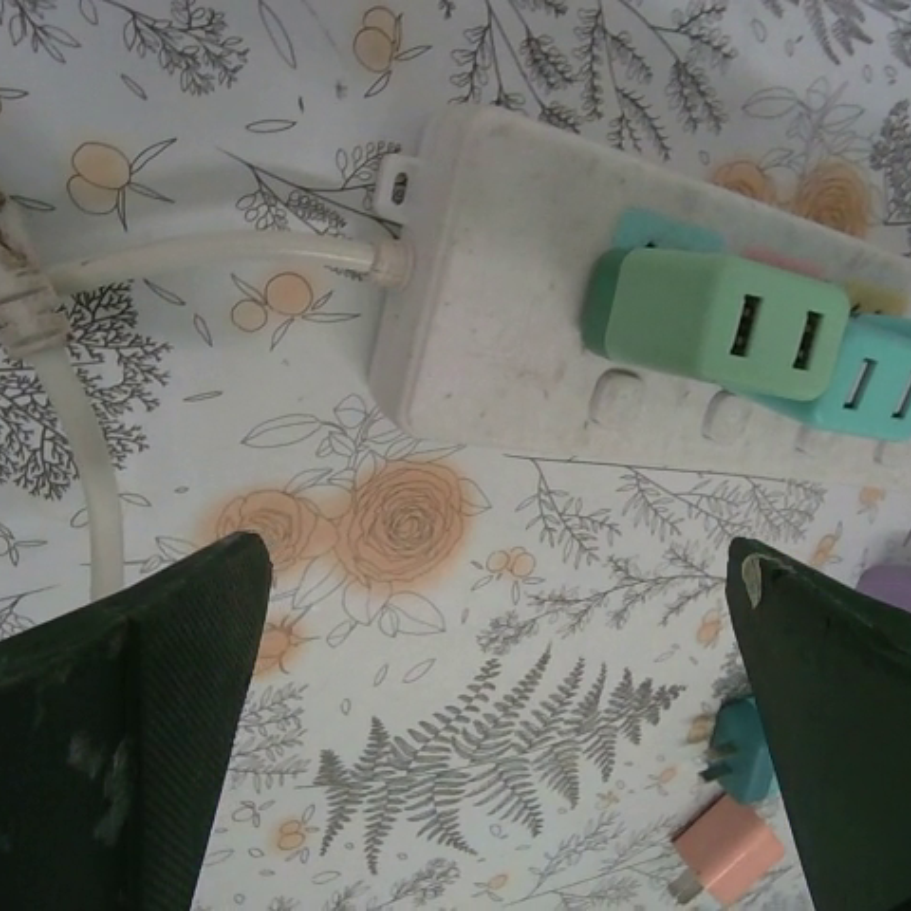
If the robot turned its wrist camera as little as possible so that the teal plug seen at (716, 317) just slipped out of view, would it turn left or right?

left

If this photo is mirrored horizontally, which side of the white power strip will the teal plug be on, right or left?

left

